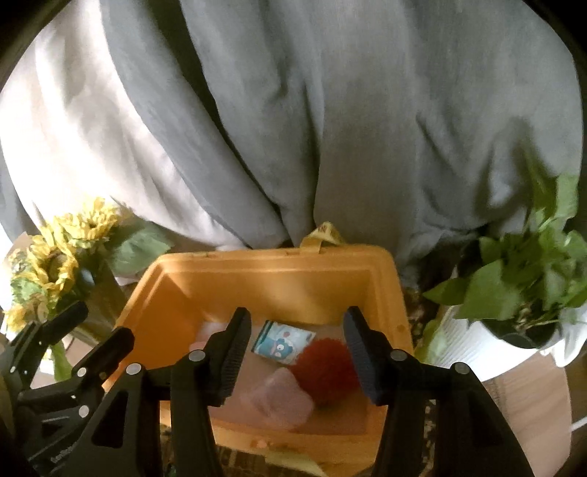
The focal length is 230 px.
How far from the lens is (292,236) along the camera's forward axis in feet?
0.977

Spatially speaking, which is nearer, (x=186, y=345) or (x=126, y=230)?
(x=126, y=230)

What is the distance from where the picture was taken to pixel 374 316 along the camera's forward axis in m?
0.201

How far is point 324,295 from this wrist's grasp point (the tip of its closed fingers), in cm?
13.4

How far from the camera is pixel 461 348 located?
0.155 meters

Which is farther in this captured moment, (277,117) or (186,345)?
(186,345)

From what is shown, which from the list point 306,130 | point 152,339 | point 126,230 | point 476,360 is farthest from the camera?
point 126,230

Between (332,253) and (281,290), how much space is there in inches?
3.07

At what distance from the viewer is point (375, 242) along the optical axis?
24.0 cm

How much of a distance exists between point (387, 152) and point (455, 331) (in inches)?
6.58

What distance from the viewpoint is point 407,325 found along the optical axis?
15.4 centimetres

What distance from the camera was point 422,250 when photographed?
31.1 cm

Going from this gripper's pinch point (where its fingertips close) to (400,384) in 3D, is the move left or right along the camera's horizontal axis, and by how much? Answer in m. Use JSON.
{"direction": "right", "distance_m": 0.033}

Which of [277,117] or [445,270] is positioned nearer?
[277,117]

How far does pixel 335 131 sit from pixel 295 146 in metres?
0.069

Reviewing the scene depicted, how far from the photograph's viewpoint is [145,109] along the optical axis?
16.1cm

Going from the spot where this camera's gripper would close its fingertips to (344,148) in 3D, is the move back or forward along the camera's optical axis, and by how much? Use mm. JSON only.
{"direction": "forward", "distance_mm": 33}

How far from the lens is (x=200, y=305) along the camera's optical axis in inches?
12.22

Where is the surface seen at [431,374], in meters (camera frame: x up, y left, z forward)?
(-0.046, -0.051, 0.065)

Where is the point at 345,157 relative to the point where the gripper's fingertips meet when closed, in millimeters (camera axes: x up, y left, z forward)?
(114, -38, 41)

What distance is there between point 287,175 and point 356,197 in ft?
0.265

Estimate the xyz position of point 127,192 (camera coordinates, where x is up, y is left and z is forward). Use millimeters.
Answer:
(86, 243, 249)

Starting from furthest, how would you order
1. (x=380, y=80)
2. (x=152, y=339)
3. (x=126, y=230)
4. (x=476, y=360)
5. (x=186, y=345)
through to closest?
(x=186, y=345)
(x=126, y=230)
(x=152, y=339)
(x=476, y=360)
(x=380, y=80)

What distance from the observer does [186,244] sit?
1.043 feet

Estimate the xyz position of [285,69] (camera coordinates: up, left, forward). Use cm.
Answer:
(17.2, 1.0, 16.1)

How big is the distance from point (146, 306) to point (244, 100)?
0.251 meters

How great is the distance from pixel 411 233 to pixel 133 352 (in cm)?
36.3
